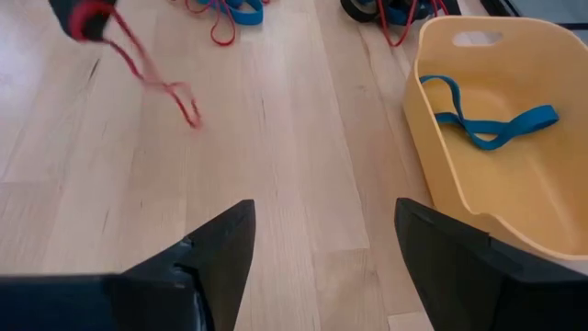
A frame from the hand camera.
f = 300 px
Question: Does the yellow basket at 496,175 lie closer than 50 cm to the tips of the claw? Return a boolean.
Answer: true

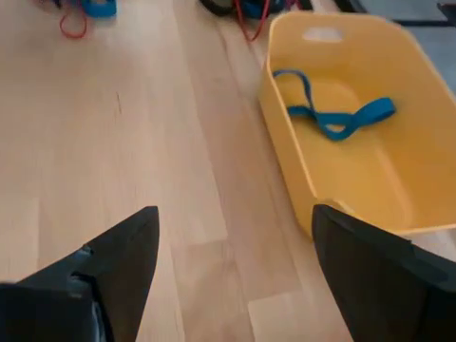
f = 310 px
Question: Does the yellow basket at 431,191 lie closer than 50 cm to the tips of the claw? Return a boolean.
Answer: true

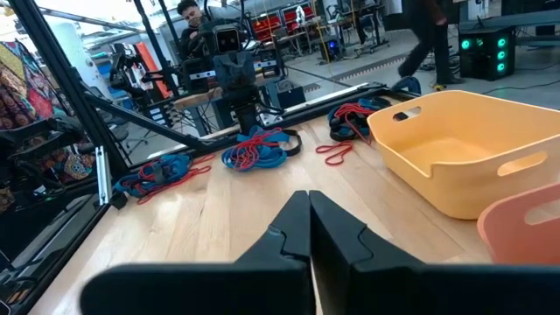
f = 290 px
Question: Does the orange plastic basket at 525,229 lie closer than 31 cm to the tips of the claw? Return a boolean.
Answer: true

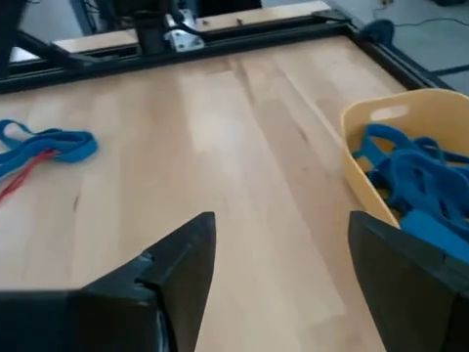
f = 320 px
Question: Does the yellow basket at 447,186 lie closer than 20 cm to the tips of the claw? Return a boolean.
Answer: false

